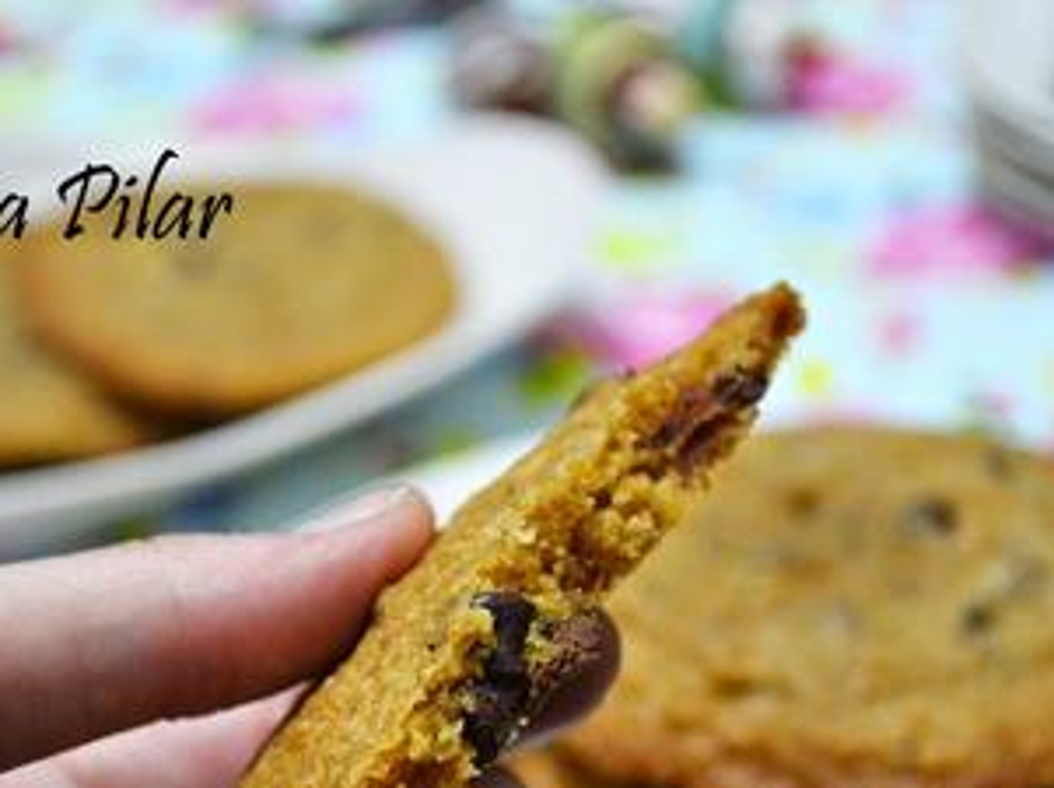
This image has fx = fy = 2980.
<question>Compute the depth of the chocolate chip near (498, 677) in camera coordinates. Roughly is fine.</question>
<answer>24 cm.</answer>
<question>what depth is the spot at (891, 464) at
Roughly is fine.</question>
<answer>35 cm.</answer>
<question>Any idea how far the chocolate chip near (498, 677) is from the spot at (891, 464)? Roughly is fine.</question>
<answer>12 cm.</answer>
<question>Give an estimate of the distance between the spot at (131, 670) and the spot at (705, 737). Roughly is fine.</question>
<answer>7 cm.</answer>
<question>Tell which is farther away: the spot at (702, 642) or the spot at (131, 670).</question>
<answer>The spot at (702, 642).</answer>
